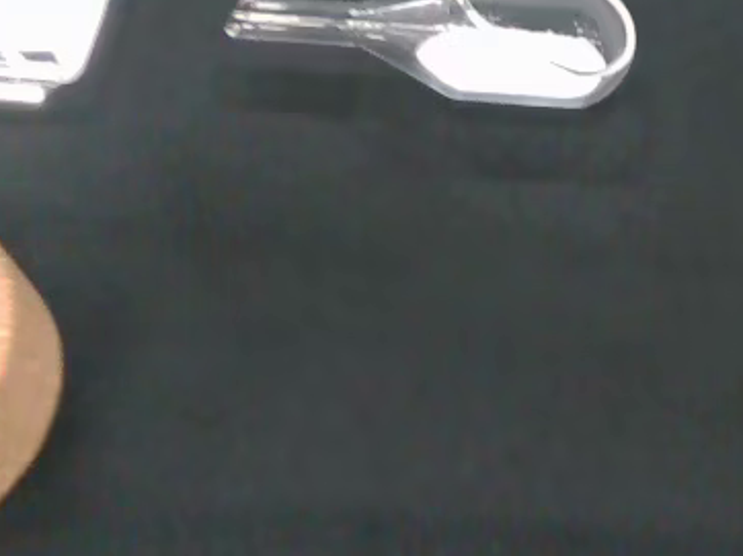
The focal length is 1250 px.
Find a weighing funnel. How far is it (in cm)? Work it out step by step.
Position in the image: (489, 46)
Opposite edges: (234, 9), (635, 46)
Size in the image = sqrt((635 - 234)^2 + (46 - 9)^2) = 403 px
Actual size ≈ 11.0 cm
Depth = focal length * actual size / size in the image = 1250 * 11.0 / 403 = 34.1 cm
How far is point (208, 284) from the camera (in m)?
0.30
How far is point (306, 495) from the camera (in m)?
0.28
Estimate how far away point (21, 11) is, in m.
0.34
